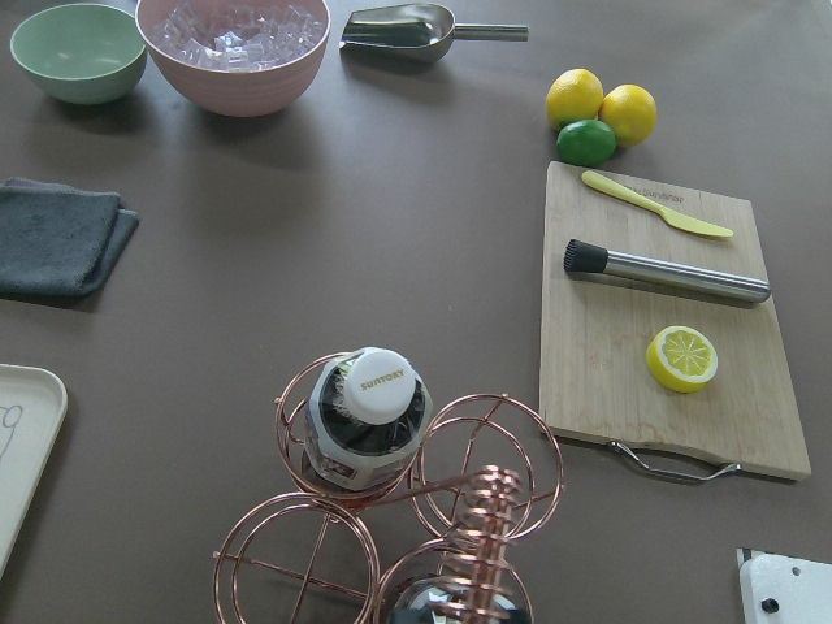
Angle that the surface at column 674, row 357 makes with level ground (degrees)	4
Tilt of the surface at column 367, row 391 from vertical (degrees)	73
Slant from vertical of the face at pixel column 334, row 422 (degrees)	40
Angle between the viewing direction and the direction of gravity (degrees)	34
